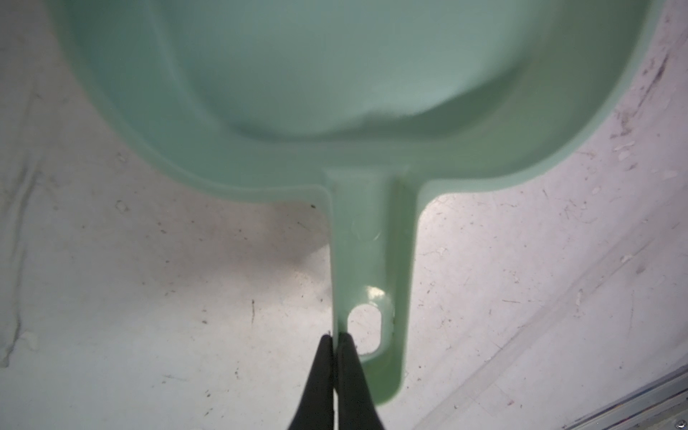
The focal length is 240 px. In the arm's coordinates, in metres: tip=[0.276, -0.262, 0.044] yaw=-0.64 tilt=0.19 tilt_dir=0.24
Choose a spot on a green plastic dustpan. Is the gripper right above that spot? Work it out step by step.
Green plastic dustpan: pixel (359, 108)
Spot straight below the gripper: (328, 301)
Offset right in the picture ~ 0.011 m
Offset up in the picture ~ 0.083 m
Picture right, in the arm's axes = (cos(yaw), sin(yaw)) = (cos(-0.64), sin(-0.64)) = (0.802, -0.597)
Picture up, in the arm's axes = (-sin(yaw), cos(yaw)) = (0.597, 0.802)
Move = offset right * picture right + offset up * picture up = 0.011 * (0.802, -0.597) + 0.083 * (0.597, 0.802) = (0.058, 0.060) m
Goal = tip + move = (0.276, -0.262) + (0.058, 0.060) = (0.334, -0.202) m
Distance to move = sqrt(0.058**2 + 0.060**2) = 0.083 m
Lined up (within 0.02 m)? 0.083 >= 0.02, so no
